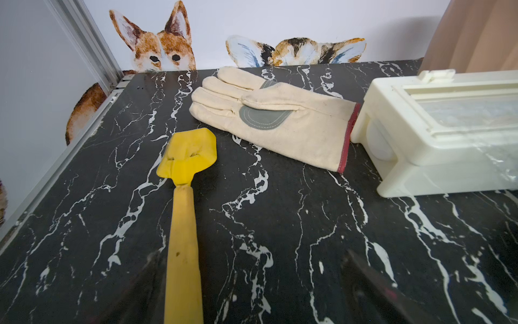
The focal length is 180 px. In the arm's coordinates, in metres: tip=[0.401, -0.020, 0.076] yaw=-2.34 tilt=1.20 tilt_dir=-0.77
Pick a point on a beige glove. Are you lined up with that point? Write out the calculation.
Beige glove: at (295, 122)
Where the gripper would land if lowered straight down: (255, 285)
Offset right in the image ≈ 0.059 m
Offset up in the image ≈ 0.177 m
Image right, in the arm's axes = (cos(yaw), sin(yaw)) = (cos(-2.34), sin(-2.34)) = (-0.696, -0.718)
Image up, in the arm's axes = (-sin(yaw), cos(yaw)) = (0.718, -0.696)
Move = offset right × image right + offset up × image up = 0.059 × (-0.696, -0.718) + 0.177 × (0.718, -0.696) = (0.086, -0.166) m
New position = tip + move = (0.401, -0.020) + (0.086, -0.166) = (0.487, -0.186) m
Distance to move = √(0.086² + (-0.166)²) = 0.187 m
Lined up (within 0.02 m)? 0.187 ≥ 0.02, so no
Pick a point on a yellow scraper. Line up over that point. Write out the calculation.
Yellow scraper: at (189, 155)
Where the gripper would land if lowered straight down: (255, 285)
Offset right in the image ≈ -0.066 m
Offset up in the image ≈ 0.103 m
Image right, in the arm's axes = (cos(yaw), sin(yaw)) = (cos(-2.34), sin(-2.34)) = (-0.696, -0.718)
Image up, in the arm's axes = (-sin(yaw), cos(yaw)) = (0.718, -0.696)
Move = offset right × image right + offset up × image up = -0.066 × (-0.696, -0.718) + 0.103 × (0.718, -0.696) = (0.120, -0.024) m
New position = tip + move = (0.401, -0.020) + (0.120, -0.024) = (0.521, -0.044) m
Distance to move = √(0.120² + (-0.024)²) = 0.122 m
Lined up to begin with (within 0.02 m)? 0.122 ≥ 0.02, so no
